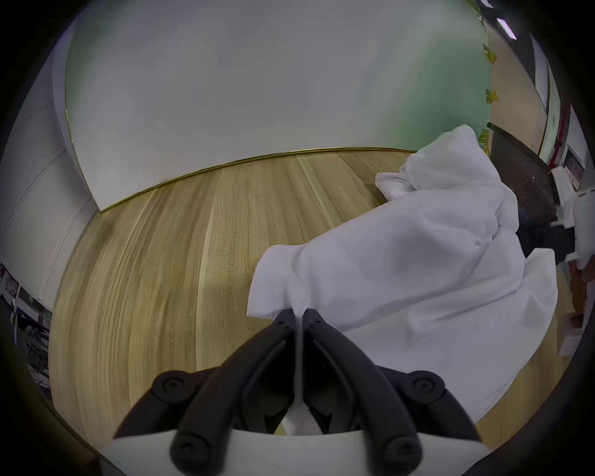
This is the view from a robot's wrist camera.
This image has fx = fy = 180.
depth of the spot at pixel (184, 118) = 20.6 cm.
viewer distance to the spot at pixel (160, 186) = 25.2 cm.
the spot at pixel (290, 332) camera range = 7.8 cm.
